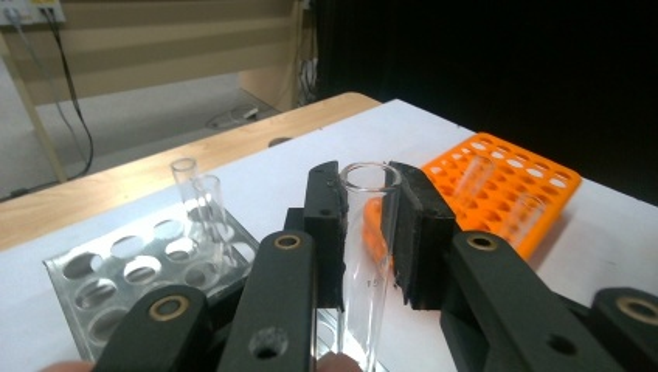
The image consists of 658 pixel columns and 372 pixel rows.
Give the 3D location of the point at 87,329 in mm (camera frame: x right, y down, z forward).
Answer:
(-114, 68, 158)

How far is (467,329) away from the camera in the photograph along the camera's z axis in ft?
0.23

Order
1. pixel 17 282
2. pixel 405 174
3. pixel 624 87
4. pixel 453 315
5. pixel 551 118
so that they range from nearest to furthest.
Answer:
pixel 453 315
pixel 405 174
pixel 17 282
pixel 624 87
pixel 551 118

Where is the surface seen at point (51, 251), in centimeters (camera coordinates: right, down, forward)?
(-23.1, 5.5, 27.9)

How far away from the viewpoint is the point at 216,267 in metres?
0.19

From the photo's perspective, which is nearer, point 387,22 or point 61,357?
point 61,357

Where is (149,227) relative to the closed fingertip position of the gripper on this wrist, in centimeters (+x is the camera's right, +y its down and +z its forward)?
(-12.3, 2.4, 10.1)

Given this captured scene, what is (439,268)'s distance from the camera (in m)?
0.08

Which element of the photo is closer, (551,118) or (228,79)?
(551,118)

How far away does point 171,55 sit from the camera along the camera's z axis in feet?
4.60

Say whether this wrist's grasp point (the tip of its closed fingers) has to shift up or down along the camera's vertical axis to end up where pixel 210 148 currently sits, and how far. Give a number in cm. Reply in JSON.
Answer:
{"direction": "up", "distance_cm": 5.5}

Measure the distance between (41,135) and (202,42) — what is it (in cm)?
72.4

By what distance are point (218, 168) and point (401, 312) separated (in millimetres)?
258

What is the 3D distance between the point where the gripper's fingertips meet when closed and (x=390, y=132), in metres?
0.41

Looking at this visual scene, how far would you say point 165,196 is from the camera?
347 mm

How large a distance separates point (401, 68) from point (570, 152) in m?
0.65

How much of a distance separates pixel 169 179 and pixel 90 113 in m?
1.86

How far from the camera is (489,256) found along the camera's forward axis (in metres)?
0.07

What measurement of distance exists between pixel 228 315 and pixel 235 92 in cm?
229.7

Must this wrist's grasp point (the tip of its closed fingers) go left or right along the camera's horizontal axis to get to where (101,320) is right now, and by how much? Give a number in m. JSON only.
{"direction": "left", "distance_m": 0.120}

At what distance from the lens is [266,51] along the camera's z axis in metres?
1.70

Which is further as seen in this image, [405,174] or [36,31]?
[36,31]

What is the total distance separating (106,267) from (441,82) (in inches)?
48.13

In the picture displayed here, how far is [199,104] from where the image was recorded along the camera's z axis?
202.6 cm

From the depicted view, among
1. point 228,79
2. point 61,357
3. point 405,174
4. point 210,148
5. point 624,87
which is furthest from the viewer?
point 228,79

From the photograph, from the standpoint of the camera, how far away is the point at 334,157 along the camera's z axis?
438 mm

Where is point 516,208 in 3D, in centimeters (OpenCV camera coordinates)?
(17.0, 2.1, 30.5)
